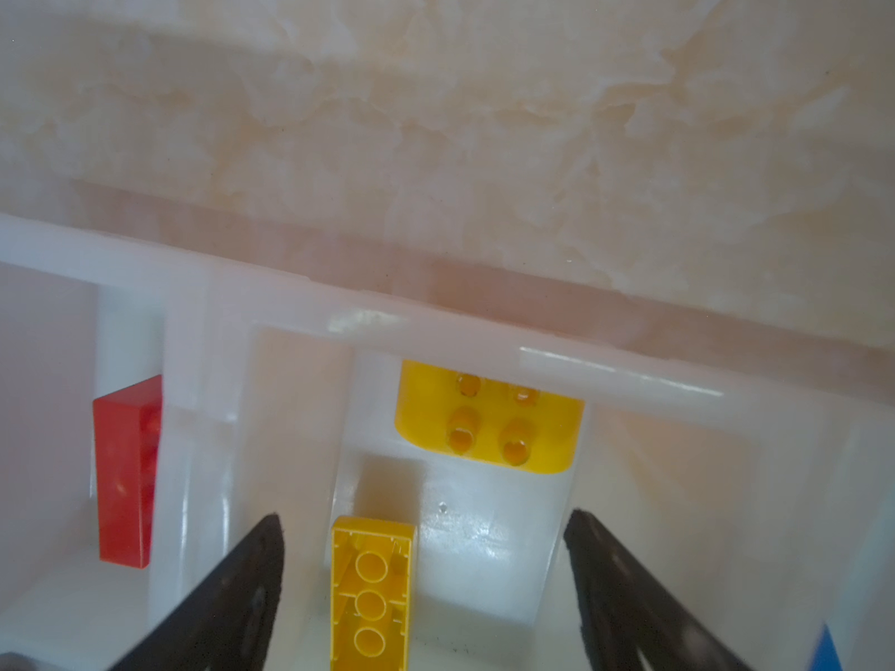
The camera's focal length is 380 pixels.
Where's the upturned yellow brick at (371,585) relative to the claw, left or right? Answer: left
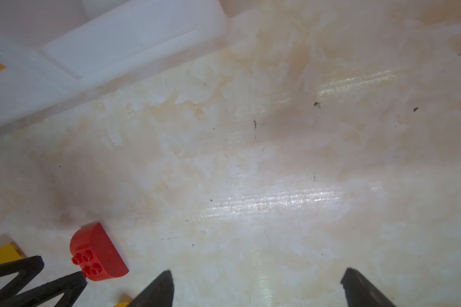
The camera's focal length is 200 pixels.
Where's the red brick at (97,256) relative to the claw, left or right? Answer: left
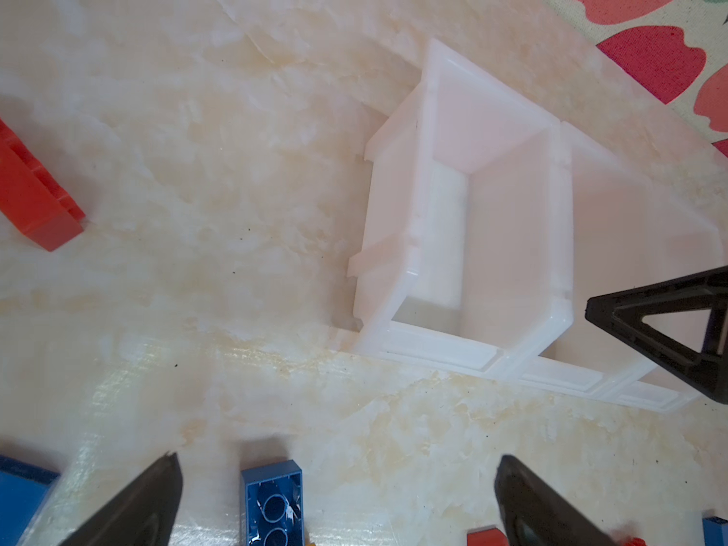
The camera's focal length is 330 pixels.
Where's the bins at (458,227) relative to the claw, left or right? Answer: right
